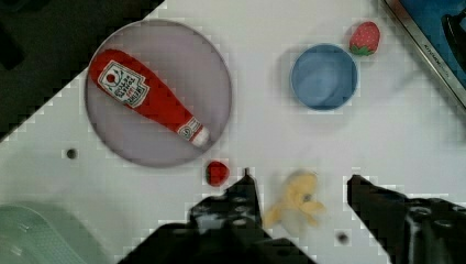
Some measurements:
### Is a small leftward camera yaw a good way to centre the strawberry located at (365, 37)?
no

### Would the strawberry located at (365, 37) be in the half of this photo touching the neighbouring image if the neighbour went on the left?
no

